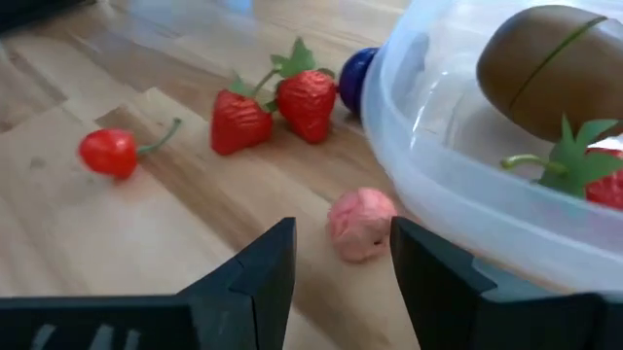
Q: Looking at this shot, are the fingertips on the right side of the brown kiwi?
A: no
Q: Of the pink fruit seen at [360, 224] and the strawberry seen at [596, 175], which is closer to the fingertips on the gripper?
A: the pink fruit
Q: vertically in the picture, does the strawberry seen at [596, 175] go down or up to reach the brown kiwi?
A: up
